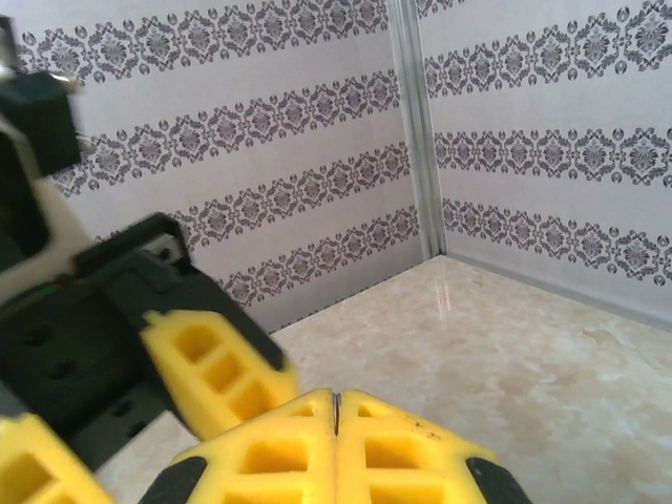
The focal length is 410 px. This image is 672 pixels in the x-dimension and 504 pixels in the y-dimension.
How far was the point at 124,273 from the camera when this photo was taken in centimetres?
12.5

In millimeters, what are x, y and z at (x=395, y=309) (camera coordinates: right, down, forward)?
(99, 89, 696)

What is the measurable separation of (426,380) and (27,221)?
492 millimetres

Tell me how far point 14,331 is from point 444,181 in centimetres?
80.1

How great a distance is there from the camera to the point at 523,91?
24.05 inches

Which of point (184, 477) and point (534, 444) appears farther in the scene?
point (534, 444)

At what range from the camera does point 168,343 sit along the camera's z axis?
11.1 centimetres

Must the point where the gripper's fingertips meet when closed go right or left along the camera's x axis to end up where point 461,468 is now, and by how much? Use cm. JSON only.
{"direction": "right", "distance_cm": 1.8}

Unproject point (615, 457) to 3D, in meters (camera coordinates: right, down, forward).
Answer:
(0.255, 0.183, 0.373)

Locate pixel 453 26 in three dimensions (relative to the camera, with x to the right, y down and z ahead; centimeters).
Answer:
(19.3, -37.9, 67.6)

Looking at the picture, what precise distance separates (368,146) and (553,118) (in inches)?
12.68

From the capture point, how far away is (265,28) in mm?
647

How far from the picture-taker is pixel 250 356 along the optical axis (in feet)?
0.38

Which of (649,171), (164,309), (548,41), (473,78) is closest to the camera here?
(164,309)

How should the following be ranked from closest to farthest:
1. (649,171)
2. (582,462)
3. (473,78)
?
1. (582,462)
2. (649,171)
3. (473,78)

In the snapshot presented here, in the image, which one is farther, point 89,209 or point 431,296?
point 431,296

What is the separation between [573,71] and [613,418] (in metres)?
0.43

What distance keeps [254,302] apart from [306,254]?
0.13 meters

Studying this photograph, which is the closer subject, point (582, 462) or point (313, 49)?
point (582, 462)

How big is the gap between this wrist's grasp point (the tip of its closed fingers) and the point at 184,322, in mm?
52

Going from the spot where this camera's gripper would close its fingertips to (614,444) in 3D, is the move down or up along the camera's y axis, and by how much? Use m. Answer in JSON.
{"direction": "down", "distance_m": 0.142}

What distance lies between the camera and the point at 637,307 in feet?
1.87

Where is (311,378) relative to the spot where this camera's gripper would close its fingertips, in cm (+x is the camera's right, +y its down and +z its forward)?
(-3.5, 13.5, 48.2)

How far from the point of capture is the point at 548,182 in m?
0.63

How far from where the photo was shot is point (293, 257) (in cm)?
76.9

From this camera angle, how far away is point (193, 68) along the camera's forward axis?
2.012 ft

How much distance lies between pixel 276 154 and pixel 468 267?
407 millimetres
